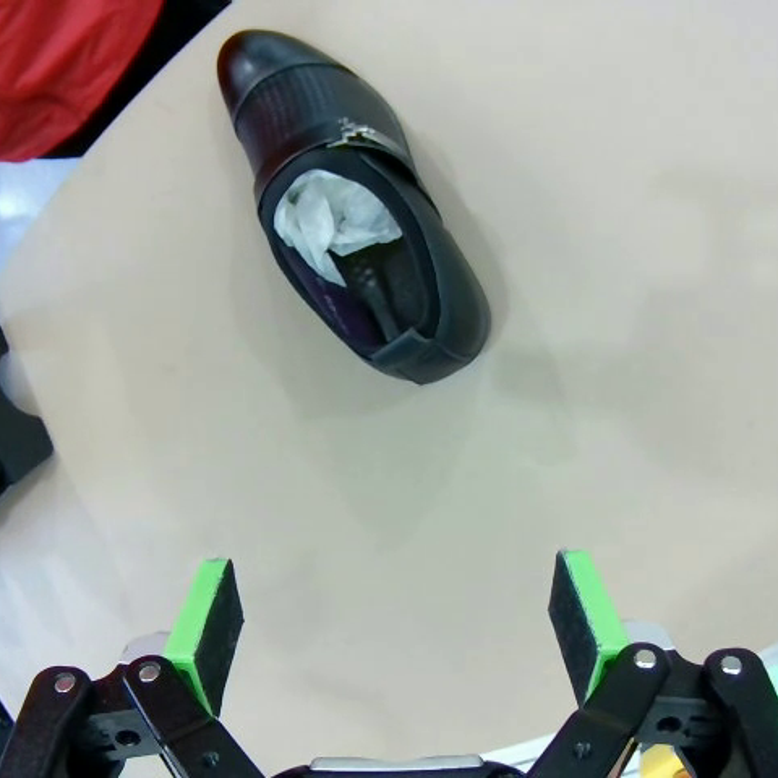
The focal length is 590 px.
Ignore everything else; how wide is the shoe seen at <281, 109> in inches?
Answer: ~3.4 in
